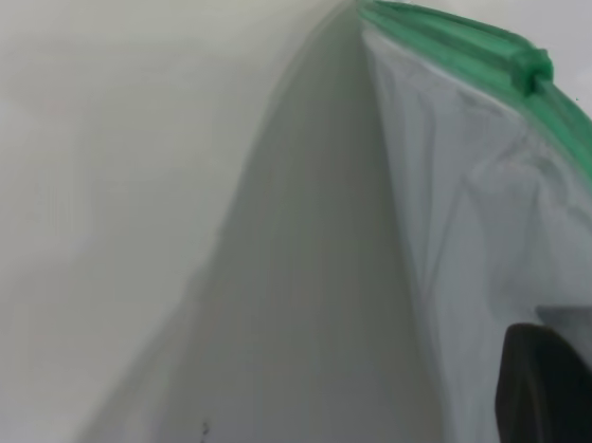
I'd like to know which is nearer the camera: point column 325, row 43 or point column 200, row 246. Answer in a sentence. It's point column 200, row 246.
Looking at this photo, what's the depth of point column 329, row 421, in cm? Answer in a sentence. I'd say 25.5 centimetres.
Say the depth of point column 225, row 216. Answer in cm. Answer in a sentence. Point column 225, row 216 sits about 26.6 centimetres away.
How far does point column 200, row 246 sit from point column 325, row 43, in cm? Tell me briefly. approx 12.9 centimetres
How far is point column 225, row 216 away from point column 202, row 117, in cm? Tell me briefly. Roughly 4.5 centimetres.
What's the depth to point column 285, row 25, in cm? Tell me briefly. 31.7 centimetres or so.
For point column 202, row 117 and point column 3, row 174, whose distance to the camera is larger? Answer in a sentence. I'd go with point column 202, row 117.
